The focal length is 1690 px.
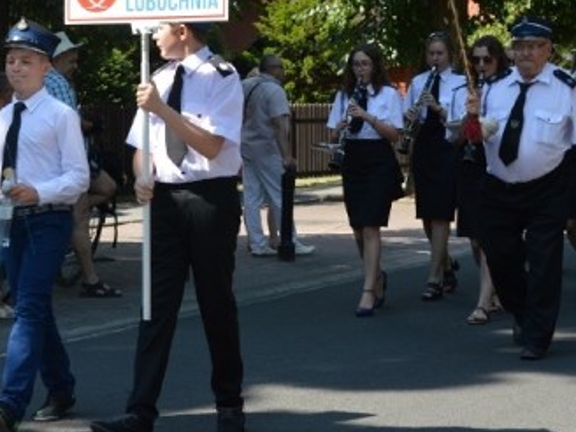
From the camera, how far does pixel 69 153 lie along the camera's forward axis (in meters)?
7.93

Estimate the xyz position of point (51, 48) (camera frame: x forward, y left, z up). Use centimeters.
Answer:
(796, 111, 79)

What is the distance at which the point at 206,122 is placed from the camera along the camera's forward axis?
7582mm

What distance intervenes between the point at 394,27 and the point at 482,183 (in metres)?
16.2

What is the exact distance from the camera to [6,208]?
7.76 meters

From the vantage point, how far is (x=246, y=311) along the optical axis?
12.6m

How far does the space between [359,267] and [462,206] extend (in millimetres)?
3052

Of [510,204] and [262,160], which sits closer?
[510,204]

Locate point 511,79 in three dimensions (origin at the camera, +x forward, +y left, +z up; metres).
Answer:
(10.52, -1.39, 0.85)

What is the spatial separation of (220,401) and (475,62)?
547cm

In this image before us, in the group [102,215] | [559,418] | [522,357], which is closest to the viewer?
[559,418]

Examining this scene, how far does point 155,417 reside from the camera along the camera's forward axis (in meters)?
7.72

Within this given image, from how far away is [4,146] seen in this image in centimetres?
786

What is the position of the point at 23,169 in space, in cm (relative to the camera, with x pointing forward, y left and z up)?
(785, 123, 22)

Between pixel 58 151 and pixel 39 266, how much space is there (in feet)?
1.78

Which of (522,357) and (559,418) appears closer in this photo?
(559,418)

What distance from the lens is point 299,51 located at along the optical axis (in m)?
35.8

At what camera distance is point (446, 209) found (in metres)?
12.8

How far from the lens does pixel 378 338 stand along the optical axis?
11.1 m

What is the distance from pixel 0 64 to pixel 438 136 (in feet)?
15.4

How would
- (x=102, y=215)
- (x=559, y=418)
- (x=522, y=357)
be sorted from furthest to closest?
(x=102, y=215) → (x=522, y=357) → (x=559, y=418)

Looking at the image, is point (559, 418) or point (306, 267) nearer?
point (559, 418)

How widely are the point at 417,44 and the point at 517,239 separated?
54.7 ft
